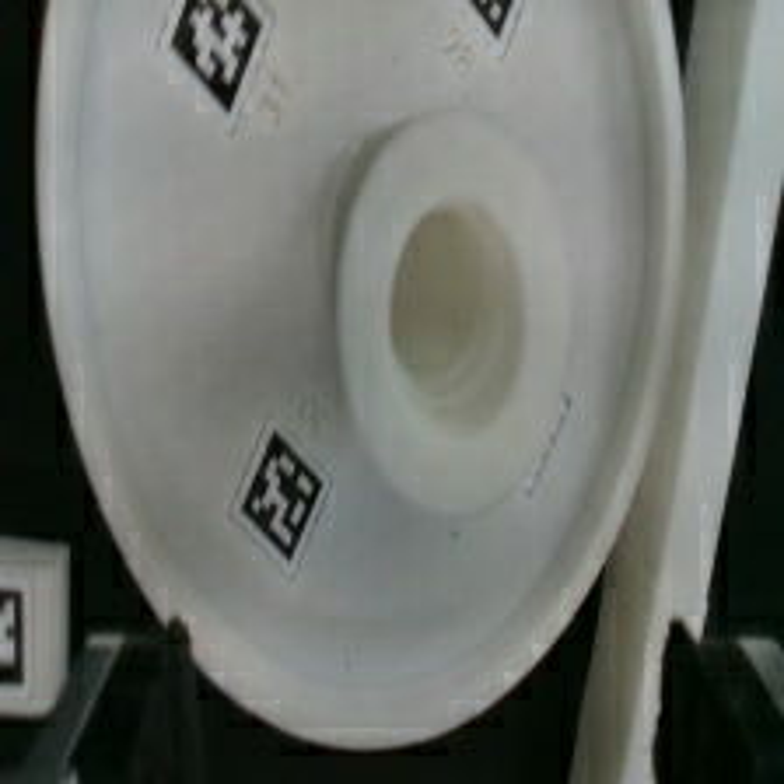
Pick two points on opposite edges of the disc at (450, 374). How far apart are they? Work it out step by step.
True size ≈ 20.3 cm
Opposite edges: (61, 374), (663, 374)
Apparent size = 663 - 61 = 602 px
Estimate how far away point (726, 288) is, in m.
0.189
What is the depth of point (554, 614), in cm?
20.8
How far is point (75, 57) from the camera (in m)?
0.165
